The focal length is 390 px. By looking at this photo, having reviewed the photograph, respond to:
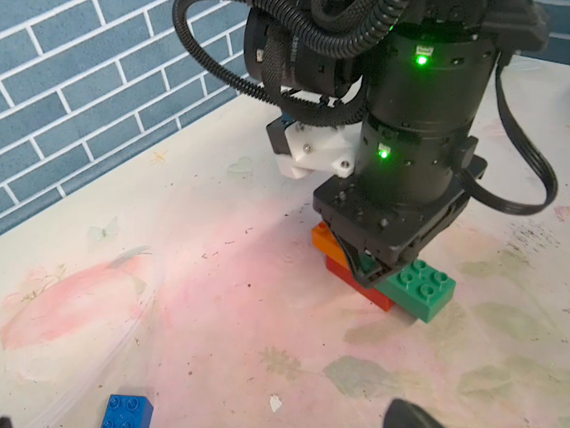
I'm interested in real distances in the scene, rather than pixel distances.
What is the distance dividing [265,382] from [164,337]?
100 mm

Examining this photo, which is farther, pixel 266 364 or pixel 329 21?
pixel 266 364

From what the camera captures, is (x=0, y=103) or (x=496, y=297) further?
(x=0, y=103)

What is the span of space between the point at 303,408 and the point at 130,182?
34.8 cm

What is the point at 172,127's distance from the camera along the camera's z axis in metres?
0.615

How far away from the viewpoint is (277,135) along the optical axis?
28.7cm

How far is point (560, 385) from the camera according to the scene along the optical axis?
316mm

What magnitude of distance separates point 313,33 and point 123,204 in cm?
37.7

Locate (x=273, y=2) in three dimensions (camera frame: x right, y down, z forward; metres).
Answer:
(-0.007, -0.098, 0.193)

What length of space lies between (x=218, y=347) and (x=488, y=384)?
0.196m

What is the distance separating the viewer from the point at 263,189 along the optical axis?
18.71 inches

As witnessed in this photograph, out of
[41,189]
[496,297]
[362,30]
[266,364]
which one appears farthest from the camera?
[41,189]

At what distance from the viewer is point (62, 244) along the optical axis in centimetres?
44.7

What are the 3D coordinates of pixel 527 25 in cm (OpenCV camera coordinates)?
(9.7, -7.4, 18.6)

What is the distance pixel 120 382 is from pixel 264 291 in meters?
0.147

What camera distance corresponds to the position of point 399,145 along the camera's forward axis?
22.8cm

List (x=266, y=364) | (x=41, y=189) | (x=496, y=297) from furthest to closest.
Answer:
(x=41, y=189), (x=496, y=297), (x=266, y=364)

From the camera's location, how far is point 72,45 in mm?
457

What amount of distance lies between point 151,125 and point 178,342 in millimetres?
353

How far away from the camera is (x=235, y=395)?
1.044 feet

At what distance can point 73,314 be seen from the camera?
378 millimetres

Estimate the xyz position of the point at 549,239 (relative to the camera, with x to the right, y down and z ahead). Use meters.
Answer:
(0.215, 0.018, 0.395)

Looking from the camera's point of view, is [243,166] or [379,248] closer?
[379,248]
